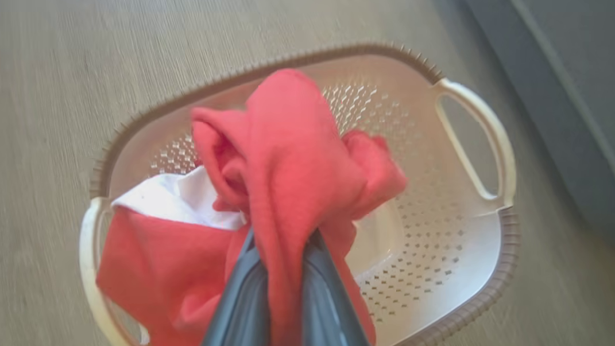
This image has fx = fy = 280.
[request] Taking depth into account, what's the distance between the spot at x=604, y=156 and the basket at x=473, y=296? [cm]
[reply] 22 cm or so.
[request] Taking depth into account, what's the distance between the spot at x=569, y=19 and the spot at x=537, y=184? [cm]
[reply] 23 cm or so.
[request] Taking depth into account, what's the distance between the spot at x=278, y=233 and the spot at x=50, y=269? [cm]
[reply] 39 cm or so.
[request] Taking depth into account, what's the distance between the spot at x=568, y=323 and the spot at x=94, y=213? [cm]
[reply] 55 cm or so.
[request] Give me the range from the camera to the basket at x=473, y=296. [cm]
[reply] The basket at x=473, y=296 sits about 21 cm away.
[request] Estimate the distance between the camera and the spot at x=50, y=269. [cm]
[reply] 31 cm or so.
